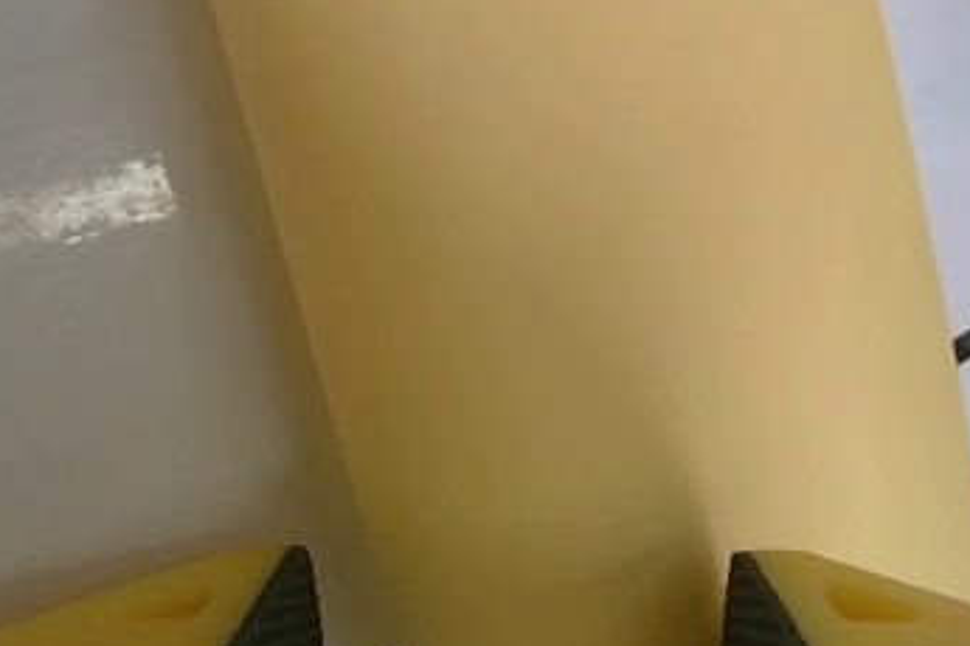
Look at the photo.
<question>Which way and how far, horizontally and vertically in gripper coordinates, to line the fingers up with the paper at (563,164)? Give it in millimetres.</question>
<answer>right 3 mm, then up 35 mm</answer>
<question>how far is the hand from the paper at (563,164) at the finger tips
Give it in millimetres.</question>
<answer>37 mm</answer>
